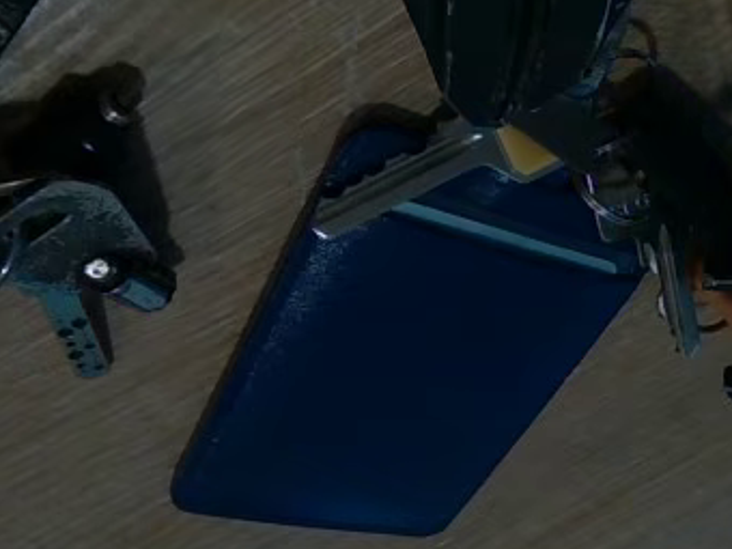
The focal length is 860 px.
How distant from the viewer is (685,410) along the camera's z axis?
20.4 cm

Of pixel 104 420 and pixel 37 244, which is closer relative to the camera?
pixel 37 244

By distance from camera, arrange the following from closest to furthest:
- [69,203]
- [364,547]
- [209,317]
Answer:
[69,203]
[209,317]
[364,547]

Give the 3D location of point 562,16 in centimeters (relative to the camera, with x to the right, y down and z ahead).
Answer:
(1.8, -2.3, 7.5)

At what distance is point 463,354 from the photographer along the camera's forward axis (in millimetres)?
176

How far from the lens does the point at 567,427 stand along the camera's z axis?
0.659 ft

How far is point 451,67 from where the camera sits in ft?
0.267

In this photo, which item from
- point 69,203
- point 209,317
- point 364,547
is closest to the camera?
point 69,203

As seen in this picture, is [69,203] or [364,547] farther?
[364,547]

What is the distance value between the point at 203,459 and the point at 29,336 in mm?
46

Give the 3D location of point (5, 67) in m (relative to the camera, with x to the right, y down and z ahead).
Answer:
(-0.054, -0.032, 0.134)

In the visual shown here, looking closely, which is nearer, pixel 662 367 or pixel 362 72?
pixel 362 72

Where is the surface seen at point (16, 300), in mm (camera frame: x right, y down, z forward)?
(-59, 4, 154)

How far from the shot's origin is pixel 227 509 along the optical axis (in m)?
0.198

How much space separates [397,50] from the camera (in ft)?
0.465

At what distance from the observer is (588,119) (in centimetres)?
14.8

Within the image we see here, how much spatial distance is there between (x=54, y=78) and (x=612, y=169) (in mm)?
95

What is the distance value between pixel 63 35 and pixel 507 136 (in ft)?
0.237

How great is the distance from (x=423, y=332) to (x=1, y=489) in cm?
9.0

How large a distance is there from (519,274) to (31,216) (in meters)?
0.086

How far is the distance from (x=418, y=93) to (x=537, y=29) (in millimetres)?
73

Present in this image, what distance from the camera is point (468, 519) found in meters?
0.219

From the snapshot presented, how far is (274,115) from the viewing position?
0.477ft
